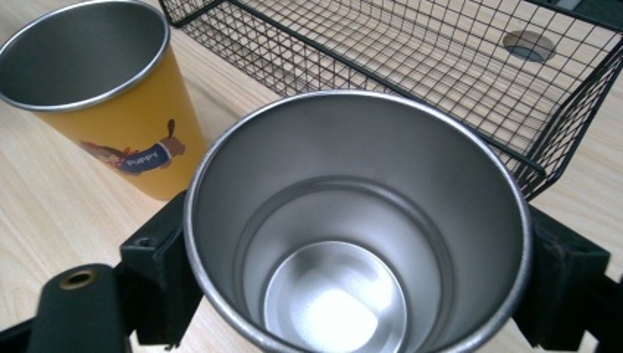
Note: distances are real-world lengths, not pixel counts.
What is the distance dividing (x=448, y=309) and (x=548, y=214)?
191 millimetres

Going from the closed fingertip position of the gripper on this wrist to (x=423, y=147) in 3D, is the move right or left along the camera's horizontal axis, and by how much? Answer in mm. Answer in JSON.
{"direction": "right", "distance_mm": 21}

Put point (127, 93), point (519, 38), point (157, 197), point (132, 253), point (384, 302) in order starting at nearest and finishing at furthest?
point (132, 253), point (384, 302), point (127, 93), point (157, 197), point (519, 38)

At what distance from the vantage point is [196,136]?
21.6cm

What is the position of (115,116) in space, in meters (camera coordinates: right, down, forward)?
(-0.095, -0.029, 0.153)

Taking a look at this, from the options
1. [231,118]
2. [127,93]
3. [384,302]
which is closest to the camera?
[384,302]

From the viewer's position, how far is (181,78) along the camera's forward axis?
0.185 metres

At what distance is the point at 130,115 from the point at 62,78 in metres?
0.071

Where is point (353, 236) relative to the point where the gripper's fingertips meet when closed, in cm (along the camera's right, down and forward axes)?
(0.7, 1.5, 0.5)

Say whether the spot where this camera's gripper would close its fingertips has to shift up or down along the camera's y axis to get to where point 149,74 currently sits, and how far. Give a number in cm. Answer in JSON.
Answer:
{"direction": "up", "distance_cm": 5.5}

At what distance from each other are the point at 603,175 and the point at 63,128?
35.0 centimetres

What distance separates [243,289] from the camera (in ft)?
0.306

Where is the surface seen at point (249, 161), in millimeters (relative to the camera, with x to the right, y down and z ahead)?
(-16, -4, 84)

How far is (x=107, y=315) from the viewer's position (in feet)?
0.167

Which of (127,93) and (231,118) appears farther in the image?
(231,118)

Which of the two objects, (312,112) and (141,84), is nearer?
(312,112)

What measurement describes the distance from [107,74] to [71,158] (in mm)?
102

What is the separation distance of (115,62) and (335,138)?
186 mm

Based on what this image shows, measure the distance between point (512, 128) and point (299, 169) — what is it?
241mm

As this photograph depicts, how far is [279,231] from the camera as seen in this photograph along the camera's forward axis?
0.107 metres

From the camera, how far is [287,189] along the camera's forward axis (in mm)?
100

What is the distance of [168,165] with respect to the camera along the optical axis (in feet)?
0.666

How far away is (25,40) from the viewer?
0.170 metres

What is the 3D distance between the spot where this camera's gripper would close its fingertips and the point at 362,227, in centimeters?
1.5

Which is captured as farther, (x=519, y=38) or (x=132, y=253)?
(x=519, y=38)

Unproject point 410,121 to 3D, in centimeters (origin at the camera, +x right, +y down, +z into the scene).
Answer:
(2.6, -1.4, 8.3)

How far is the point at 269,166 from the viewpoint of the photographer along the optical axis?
0.297 feet
